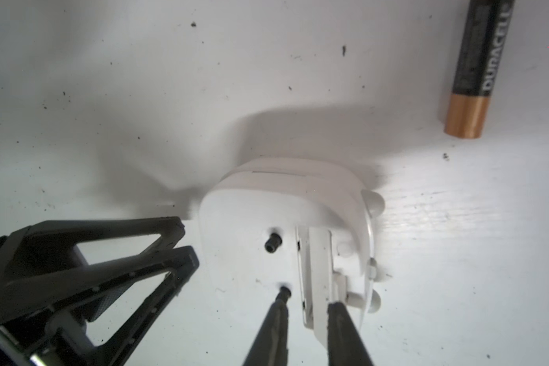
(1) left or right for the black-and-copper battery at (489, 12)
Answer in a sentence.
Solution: To reach the black-and-copper battery at (489, 12), the hand has to go right.
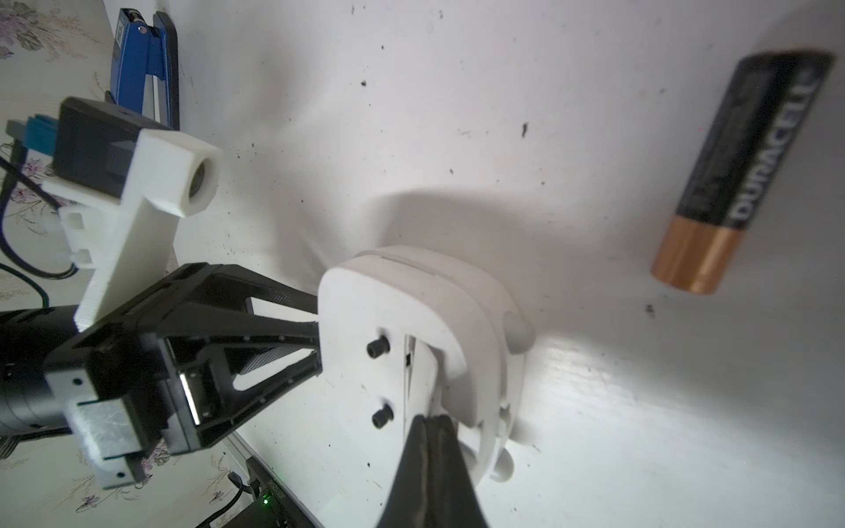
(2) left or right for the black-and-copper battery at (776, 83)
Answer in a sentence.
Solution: To reach the black-and-copper battery at (776, 83), the hand has to go right.
